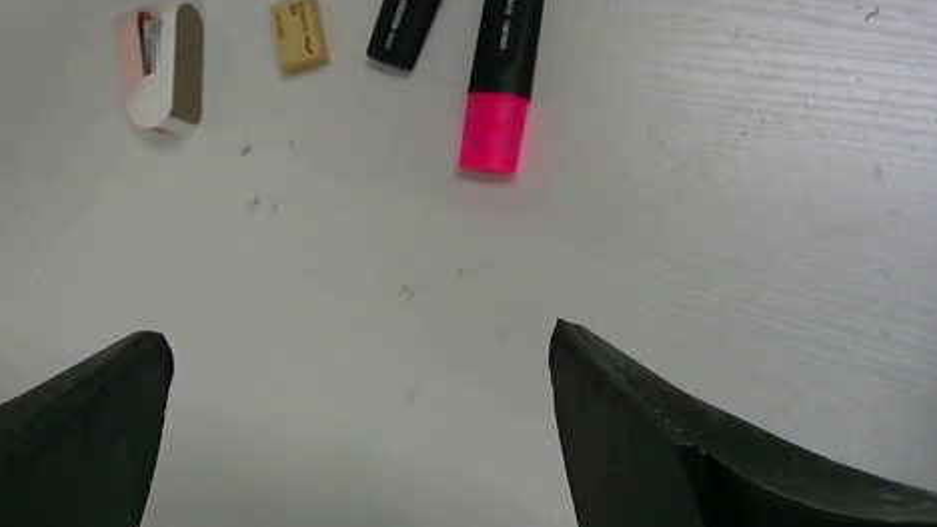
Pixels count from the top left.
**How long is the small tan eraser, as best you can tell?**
3 cm.

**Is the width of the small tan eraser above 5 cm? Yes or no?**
No.

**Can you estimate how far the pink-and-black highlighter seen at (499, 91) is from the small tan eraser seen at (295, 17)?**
11 cm.

